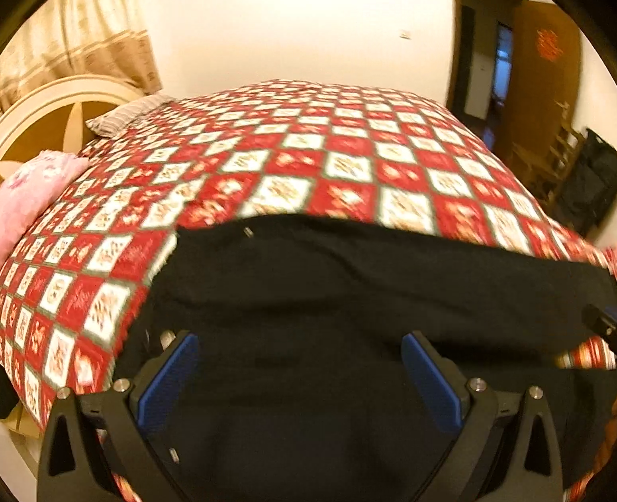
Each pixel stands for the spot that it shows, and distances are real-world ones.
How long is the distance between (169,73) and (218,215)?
6.153 feet

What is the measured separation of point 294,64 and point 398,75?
2.683ft

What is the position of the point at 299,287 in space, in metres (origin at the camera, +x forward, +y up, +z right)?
(0.208, -0.031, -0.007)

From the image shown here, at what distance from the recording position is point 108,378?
6.13 inches

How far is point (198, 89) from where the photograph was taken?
1548 millimetres

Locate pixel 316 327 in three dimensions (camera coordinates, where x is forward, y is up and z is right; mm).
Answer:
(186, -60, 6)

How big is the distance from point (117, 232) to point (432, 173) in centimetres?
54.2

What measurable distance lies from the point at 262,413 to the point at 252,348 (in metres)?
0.051

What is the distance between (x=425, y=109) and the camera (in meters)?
0.660

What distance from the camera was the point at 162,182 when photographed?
0.396 metres

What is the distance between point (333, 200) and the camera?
322 millimetres

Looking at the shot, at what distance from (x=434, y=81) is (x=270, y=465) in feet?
7.552

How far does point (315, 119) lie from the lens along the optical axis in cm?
56.5

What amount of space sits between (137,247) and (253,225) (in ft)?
0.573

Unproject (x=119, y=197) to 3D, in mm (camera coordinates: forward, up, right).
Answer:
(380, 114, -383)

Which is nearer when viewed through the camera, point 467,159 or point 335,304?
point 335,304

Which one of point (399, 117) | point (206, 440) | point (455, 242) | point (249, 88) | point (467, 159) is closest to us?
point (206, 440)

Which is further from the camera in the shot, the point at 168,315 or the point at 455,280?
the point at 455,280

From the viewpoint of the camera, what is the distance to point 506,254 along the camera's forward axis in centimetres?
24.8

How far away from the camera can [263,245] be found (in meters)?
0.253

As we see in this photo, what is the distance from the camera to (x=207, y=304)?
19.3cm

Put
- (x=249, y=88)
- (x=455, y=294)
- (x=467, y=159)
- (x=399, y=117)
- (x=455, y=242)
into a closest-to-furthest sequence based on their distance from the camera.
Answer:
(x=455, y=294)
(x=455, y=242)
(x=467, y=159)
(x=399, y=117)
(x=249, y=88)

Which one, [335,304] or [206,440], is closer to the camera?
[206,440]
